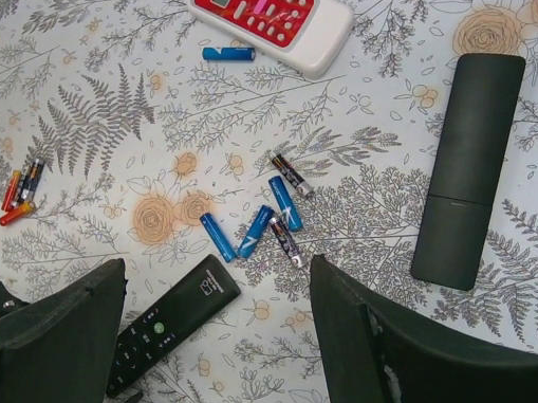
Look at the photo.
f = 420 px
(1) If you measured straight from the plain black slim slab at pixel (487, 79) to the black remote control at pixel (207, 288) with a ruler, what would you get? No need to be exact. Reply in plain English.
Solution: Straight line: 237 mm.
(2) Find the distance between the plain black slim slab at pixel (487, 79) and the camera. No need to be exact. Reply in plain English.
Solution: Somewhere near 259 mm.
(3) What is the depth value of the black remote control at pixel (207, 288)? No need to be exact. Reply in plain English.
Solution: 324 mm from the camera.
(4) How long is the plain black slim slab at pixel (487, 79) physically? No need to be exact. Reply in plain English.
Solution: 149 mm end to end.
